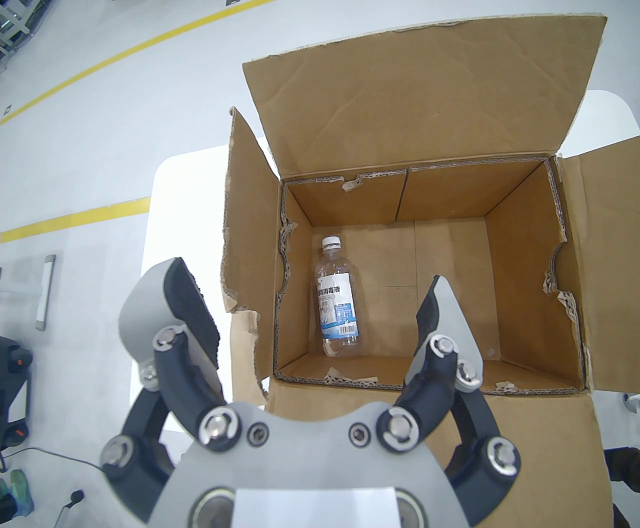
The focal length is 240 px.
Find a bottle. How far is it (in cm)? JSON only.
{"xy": [334, 270], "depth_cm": 36.8}
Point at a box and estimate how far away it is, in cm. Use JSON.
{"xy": [416, 145], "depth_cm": 25.2}
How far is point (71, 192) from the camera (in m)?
1.494
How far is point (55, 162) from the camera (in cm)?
160.9
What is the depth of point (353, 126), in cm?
24.1
